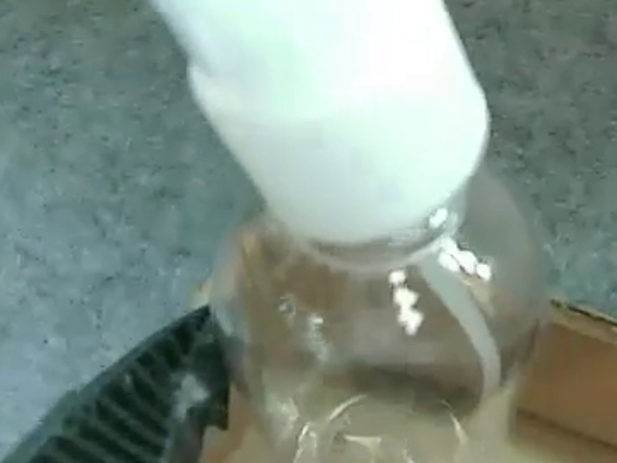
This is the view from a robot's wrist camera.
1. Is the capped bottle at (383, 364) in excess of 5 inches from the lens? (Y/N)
N.
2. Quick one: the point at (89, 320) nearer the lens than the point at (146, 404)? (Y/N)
N.
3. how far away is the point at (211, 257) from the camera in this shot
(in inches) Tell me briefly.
Close to 7.6 inches.
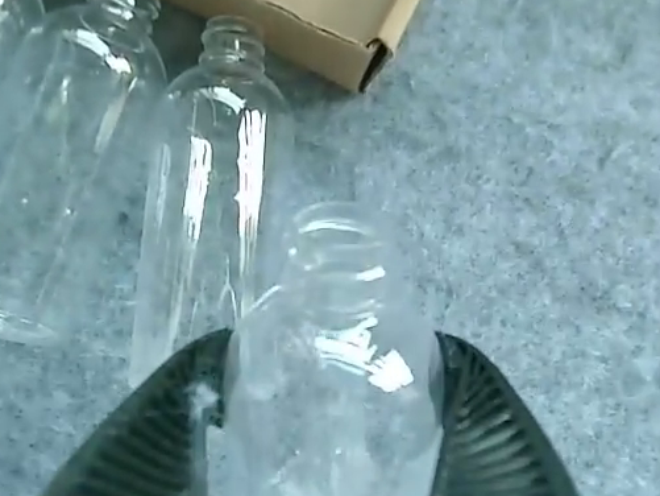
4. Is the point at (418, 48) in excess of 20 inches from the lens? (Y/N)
N.
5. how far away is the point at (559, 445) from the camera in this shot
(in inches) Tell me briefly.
Close to 7.8 inches.
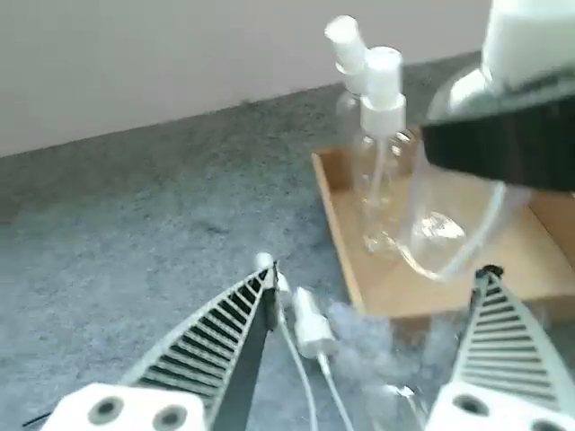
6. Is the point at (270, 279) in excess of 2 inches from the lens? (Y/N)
Y.
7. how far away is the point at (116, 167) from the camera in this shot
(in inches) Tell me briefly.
Close to 17.0 inches.
